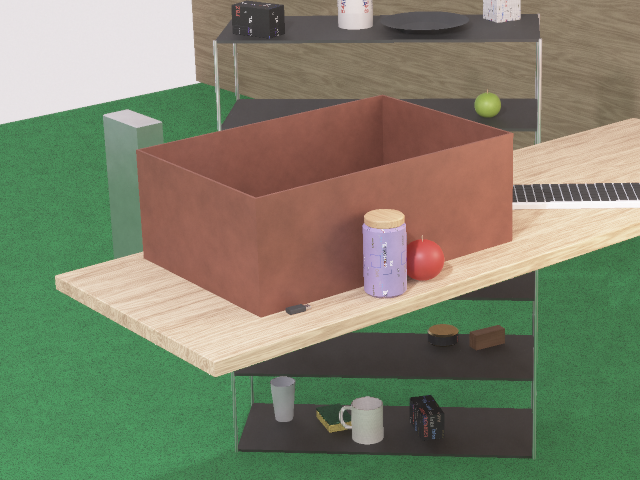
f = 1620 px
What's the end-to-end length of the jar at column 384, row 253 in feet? About 0.5 feet
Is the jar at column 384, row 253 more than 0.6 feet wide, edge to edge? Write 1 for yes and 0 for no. 0
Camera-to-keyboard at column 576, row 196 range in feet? About 11.1 feet
